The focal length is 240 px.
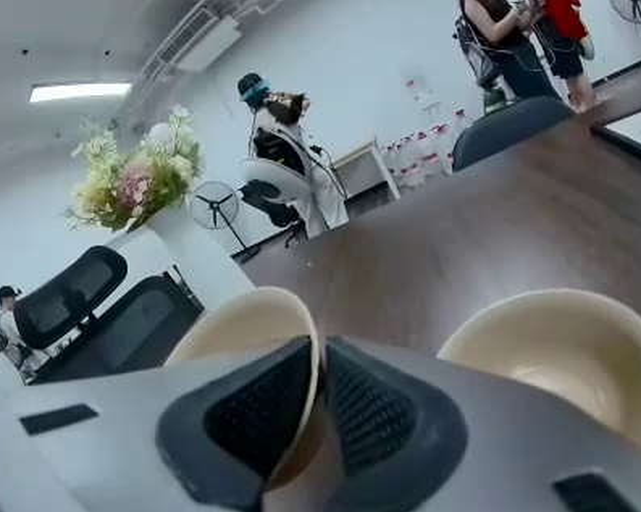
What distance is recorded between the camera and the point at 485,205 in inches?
11.79

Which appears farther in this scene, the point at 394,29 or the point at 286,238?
the point at 286,238

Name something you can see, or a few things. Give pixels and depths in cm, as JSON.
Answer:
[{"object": "held bowl", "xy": [231, 338], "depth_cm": 15.0}]

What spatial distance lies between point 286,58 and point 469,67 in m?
2.249

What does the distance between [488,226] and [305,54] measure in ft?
10.711

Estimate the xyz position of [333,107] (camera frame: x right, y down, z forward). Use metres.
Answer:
(0.161, -1.835, 2.675)

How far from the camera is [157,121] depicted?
10.651 ft

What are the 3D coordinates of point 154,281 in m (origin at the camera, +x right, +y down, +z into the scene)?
(-0.538, 0.098, 0.716)

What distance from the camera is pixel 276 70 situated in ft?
8.427

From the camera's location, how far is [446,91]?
7.321 ft

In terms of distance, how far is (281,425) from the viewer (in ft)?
0.296

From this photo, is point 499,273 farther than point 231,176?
No

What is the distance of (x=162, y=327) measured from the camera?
2.225 feet

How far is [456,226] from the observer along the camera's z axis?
1.001 feet

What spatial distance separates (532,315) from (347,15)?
135.63 inches

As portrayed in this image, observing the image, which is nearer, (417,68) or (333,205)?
(333,205)

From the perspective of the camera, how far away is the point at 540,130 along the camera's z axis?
1.538 feet

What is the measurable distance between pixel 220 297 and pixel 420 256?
12.18 inches
